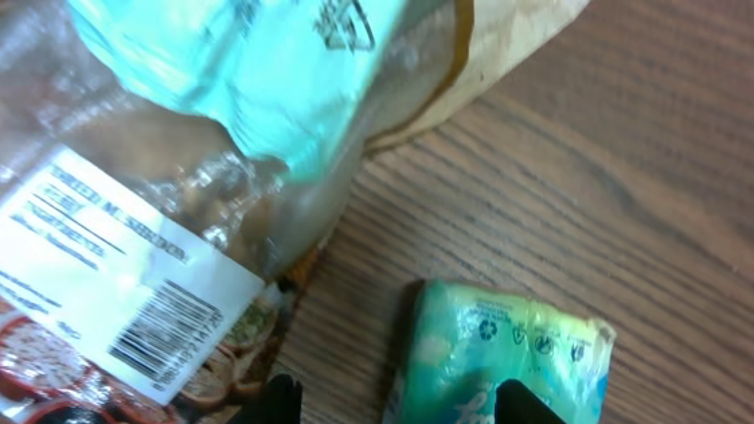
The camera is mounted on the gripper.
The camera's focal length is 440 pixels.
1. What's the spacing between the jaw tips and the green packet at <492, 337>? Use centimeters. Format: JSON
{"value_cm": 3.0}
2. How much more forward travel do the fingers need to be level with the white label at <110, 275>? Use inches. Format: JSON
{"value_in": 0.3}
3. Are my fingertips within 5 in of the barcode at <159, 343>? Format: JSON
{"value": true}
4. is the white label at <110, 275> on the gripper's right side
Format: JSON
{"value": false}
